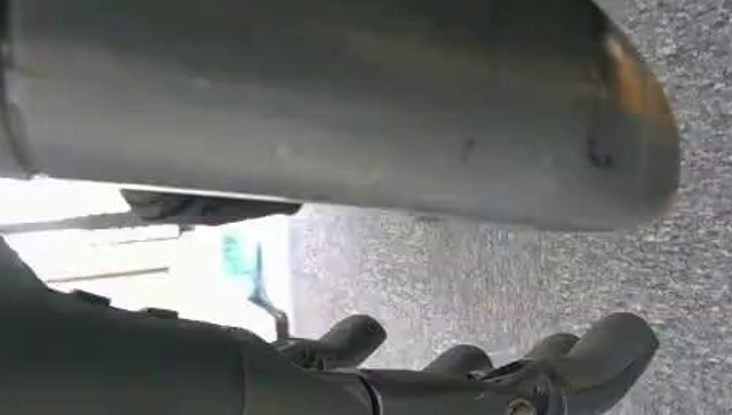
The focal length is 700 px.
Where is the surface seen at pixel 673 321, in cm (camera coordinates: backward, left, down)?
(-85.8, -40.2, 14.8)

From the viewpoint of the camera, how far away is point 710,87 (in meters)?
0.778

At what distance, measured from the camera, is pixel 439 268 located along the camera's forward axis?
1506 mm

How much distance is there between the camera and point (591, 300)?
1.014 m

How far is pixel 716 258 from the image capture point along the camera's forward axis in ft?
2.573

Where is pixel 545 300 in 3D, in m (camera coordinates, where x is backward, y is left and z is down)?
(-1.132, -0.302, 0.156)

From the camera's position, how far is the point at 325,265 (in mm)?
2315

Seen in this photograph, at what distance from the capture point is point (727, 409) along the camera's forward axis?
2.556 feet

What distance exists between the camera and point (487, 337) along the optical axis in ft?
4.385

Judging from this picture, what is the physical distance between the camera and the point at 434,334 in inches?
61.59

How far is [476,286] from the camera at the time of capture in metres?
1.355
